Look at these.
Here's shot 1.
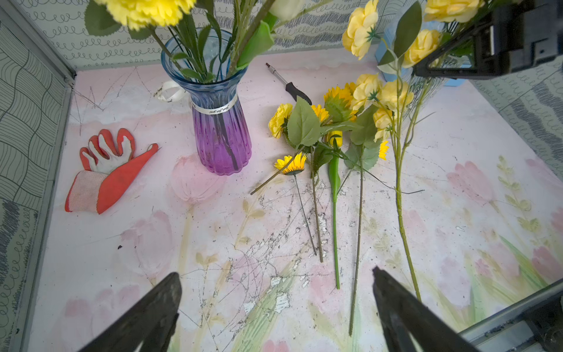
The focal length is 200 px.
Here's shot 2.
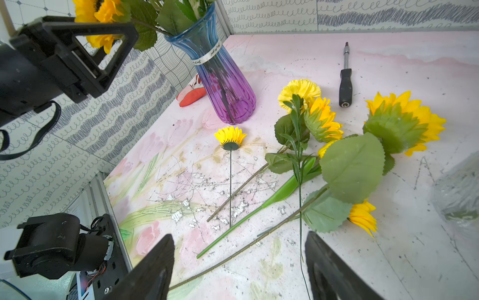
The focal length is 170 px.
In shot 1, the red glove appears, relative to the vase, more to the left.
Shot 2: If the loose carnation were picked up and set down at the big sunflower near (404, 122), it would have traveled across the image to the right.
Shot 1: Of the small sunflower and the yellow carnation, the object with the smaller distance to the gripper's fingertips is the yellow carnation.
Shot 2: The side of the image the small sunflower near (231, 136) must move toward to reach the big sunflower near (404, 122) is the right.
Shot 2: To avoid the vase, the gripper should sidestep right.
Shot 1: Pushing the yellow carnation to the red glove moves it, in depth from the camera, farther
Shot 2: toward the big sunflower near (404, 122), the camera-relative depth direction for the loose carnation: closer
